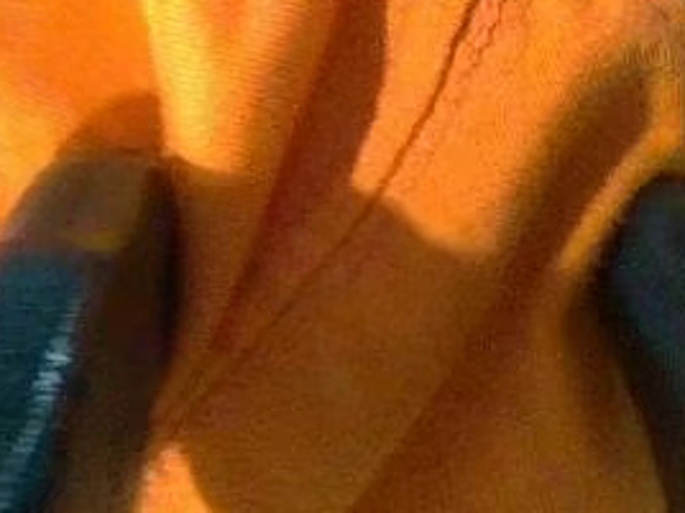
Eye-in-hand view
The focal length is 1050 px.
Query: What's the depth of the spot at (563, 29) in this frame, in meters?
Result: 0.086
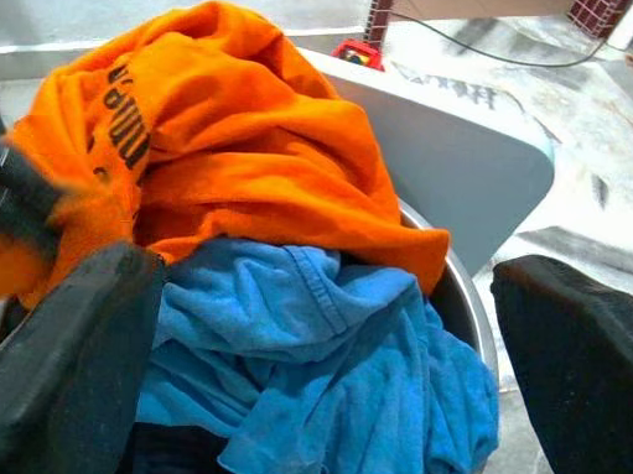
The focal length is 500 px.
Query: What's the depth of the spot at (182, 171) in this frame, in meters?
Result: 0.245
